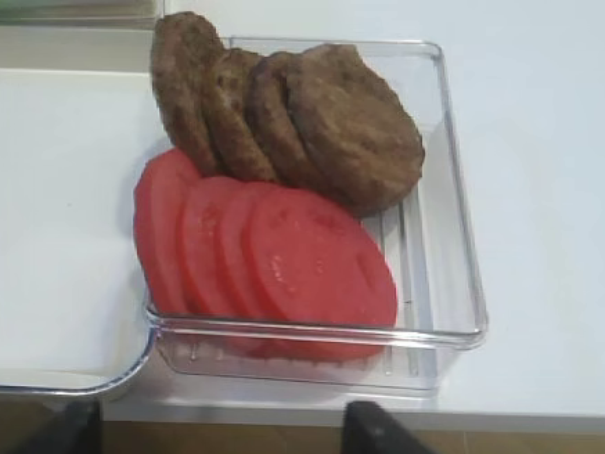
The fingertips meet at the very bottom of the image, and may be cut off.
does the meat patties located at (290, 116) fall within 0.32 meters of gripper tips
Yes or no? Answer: Yes.
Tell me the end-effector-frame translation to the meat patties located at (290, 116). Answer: 0.032 meters to the right, 0.037 meters up and 0.217 meters forward.
